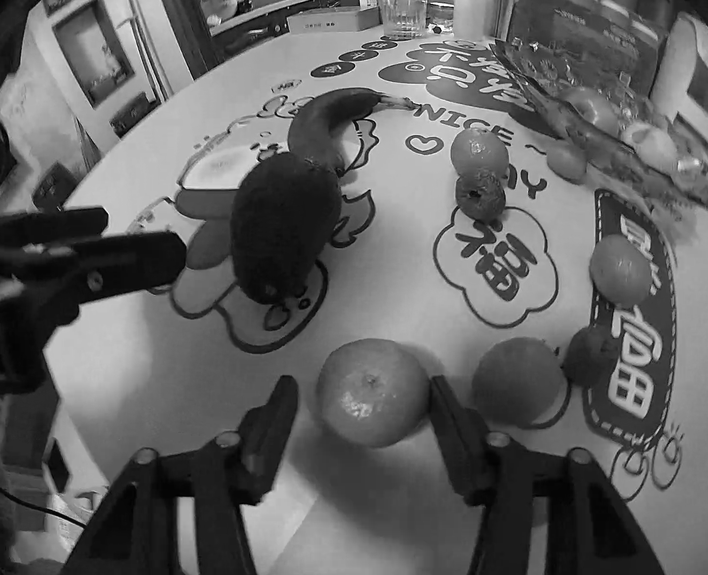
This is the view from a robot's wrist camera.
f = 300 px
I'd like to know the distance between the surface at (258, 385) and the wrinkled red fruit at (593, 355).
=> 164 mm
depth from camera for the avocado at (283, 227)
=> 126 mm
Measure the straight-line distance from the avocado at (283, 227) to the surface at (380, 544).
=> 151 mm
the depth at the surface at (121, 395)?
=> 140 mm
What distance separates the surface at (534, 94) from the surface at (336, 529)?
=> 290 mm
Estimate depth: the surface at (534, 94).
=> 150 mm
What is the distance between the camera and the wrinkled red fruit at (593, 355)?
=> 101 mm
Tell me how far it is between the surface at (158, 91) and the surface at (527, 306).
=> 1619 mm
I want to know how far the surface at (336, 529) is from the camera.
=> 101 mm
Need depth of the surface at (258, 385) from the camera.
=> 137 mm
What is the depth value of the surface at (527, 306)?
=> 140 mm
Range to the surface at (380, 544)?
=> 95 mm
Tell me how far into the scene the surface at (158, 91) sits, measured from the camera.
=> 940 mm
